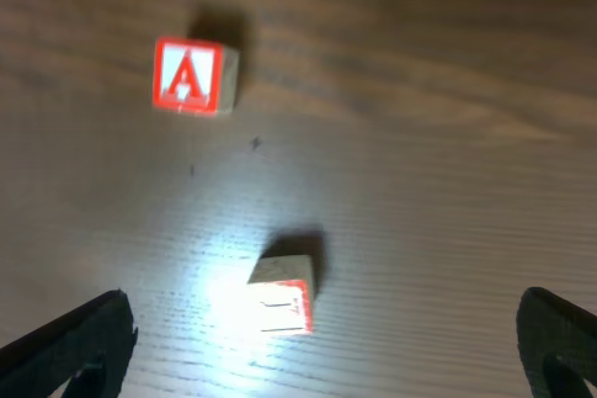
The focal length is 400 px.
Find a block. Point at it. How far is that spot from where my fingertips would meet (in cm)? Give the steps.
Where the fingertips would meet: pixel (317, 321), depth ≈ 9.5 cm
Block: pixel (195, 67), depth ≈ 17.1 cm
Ahead = object depth - fingertip depth = 17.1 - 9.5 = 7.6 cm
Right of the fingertips ≈ -5.3 cm
Down from the fingertips ≈ -8.1 cm
Distance = √(ahead² + right² + down²) = √(7.6² + (-5.3)² + (-8.1)²) = 12.3 cm
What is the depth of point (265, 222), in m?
0.22
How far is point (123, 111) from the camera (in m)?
0.21
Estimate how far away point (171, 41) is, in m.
0.17
